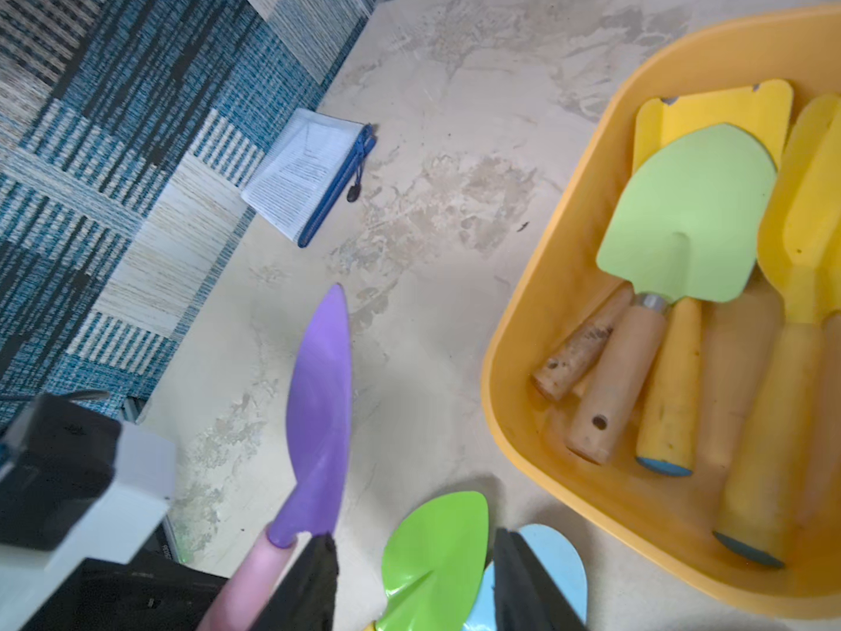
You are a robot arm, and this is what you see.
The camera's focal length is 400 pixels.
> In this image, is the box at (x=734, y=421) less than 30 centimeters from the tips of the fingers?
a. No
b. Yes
b. Yes
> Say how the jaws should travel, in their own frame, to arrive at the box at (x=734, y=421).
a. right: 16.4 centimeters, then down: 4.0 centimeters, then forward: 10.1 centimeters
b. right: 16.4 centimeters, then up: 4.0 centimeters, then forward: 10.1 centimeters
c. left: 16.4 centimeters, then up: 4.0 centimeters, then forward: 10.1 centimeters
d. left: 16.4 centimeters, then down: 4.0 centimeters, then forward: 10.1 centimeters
a. right: 16.4 centimeters, then down: 4.0 centimeters, then forward: 10.1 centimeters
